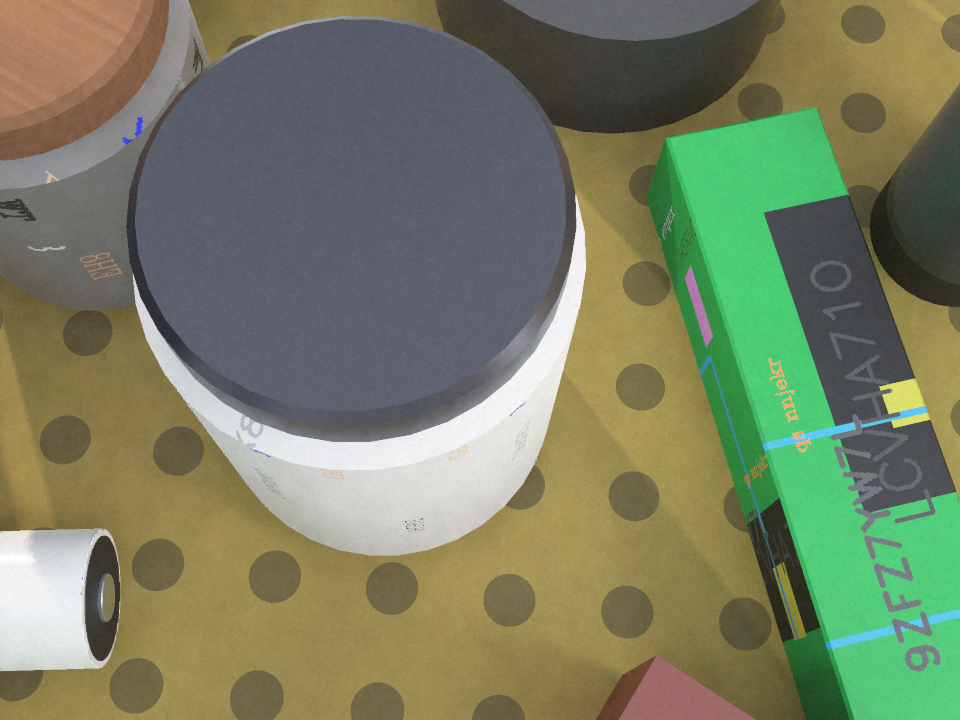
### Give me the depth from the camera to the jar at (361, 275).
~21.2 cm.

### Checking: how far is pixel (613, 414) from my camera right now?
~33.0 cm.

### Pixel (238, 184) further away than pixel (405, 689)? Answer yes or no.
No.

